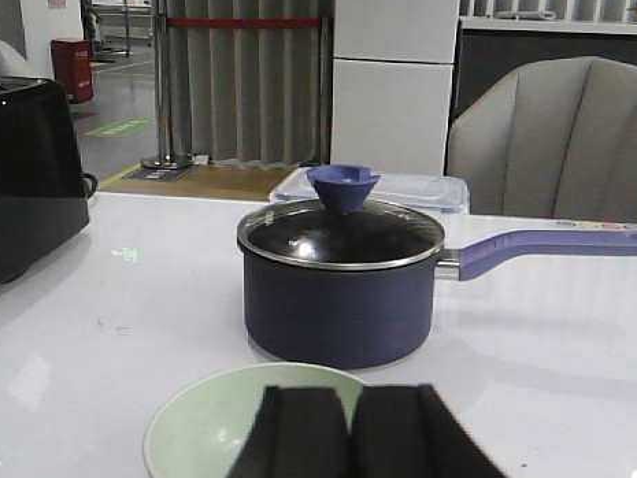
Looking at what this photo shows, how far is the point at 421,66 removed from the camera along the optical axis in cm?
328.0

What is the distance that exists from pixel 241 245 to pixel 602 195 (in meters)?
1.191

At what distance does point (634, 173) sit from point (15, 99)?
122.6 centimetres

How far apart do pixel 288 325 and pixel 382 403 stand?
41.2 cm

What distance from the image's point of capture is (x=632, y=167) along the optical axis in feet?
4.689

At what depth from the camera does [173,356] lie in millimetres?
542

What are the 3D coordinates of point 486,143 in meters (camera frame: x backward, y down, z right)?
(-1.582, -0.225, 0.396)

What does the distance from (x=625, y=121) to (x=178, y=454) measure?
4.450 feet

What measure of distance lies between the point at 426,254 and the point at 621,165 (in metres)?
1.112

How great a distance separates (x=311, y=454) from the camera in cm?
9.3

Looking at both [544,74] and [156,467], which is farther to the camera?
[544,74]

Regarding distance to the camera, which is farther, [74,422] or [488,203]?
[488,203]

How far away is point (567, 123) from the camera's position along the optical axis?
5.115ft

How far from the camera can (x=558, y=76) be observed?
1567 mm

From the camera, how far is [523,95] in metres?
1.585

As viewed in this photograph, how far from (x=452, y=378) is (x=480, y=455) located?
0.441 meters

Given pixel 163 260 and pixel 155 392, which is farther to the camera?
pixel 163 260

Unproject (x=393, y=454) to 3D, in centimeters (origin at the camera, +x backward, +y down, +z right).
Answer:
(-9.6, 3.1, 1.1)

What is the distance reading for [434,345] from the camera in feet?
1.863

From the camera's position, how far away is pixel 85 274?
2.268 ft

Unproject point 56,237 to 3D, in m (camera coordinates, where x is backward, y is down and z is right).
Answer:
(-0.722, -0.001, -0.275)

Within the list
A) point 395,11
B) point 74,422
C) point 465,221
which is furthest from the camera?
point 395,11

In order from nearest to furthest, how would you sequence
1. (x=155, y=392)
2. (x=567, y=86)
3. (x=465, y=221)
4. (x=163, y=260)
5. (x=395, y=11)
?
(x=155, y=392) < (x=163, y=260) < (x=465, y=221) < (x=567, y=86) < (x=395, y=11)
